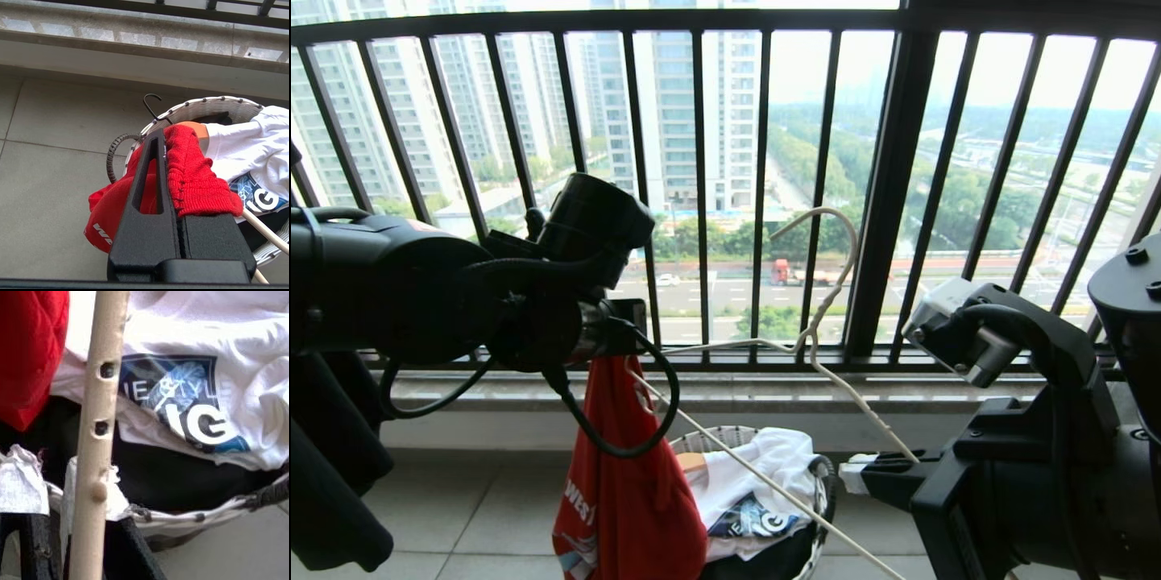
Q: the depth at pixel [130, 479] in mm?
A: The camera is 580 millimetres from pixel [130, 479].
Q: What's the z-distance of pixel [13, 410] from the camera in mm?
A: Somewhere near 532 millimetres.
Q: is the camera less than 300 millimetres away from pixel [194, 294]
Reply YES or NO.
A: NO
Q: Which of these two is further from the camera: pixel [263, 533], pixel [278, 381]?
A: Farther: pixel [263, 533]
